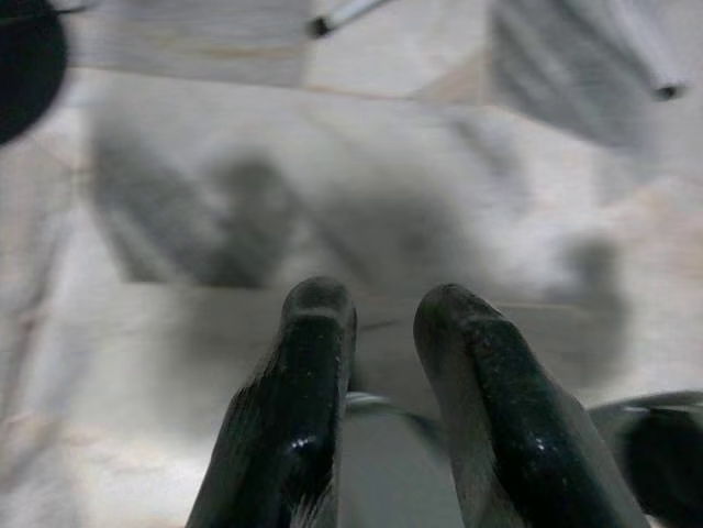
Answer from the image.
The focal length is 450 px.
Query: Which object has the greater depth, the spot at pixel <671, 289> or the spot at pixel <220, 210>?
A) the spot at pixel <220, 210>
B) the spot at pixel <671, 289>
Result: B)
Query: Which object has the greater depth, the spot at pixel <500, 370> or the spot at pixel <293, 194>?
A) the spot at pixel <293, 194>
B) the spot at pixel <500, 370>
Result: A)
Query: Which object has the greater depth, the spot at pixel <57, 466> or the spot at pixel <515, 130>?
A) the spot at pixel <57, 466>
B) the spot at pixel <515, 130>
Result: B)
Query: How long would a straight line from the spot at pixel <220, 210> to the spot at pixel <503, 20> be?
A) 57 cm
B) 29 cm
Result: A)
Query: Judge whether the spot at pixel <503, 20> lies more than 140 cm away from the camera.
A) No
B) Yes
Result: A)
